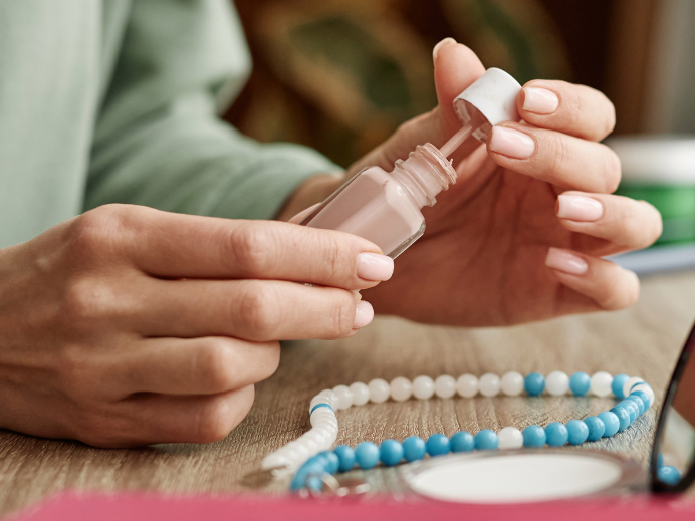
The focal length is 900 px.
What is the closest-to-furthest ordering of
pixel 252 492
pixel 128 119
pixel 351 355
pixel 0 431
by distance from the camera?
1. pixel 252 492
2. pixel 0 431
3. pixel 351 355
4. pixel 128 119

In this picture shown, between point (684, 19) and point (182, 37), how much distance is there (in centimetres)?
113

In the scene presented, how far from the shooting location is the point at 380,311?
2.06ft

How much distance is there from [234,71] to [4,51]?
0.28m

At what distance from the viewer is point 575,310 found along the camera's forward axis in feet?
1.90

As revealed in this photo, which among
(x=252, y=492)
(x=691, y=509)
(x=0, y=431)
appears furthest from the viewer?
(x=0, y=431)

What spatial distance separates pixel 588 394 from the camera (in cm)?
50

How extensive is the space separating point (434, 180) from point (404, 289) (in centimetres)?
17

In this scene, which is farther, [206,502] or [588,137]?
[588,137]

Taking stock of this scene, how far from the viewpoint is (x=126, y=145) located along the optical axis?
0.88 meters

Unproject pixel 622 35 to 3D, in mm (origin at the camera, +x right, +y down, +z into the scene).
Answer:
(700, -576, 2221)

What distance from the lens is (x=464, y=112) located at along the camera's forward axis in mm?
489

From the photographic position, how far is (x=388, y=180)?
0.46m

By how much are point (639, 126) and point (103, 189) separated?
5.54 feet

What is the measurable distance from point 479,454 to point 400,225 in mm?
131

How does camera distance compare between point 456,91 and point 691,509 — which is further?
point 456,91

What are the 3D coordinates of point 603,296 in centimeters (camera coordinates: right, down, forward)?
(16, 2, 55)

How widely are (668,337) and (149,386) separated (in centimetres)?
38

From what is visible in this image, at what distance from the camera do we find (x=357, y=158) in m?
2.13

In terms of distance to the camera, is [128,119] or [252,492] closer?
[252,492]

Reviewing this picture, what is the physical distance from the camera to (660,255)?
2.84 feet

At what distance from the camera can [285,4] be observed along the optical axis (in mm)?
2363

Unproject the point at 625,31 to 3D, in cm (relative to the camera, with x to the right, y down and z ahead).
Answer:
(70, -58, 221)
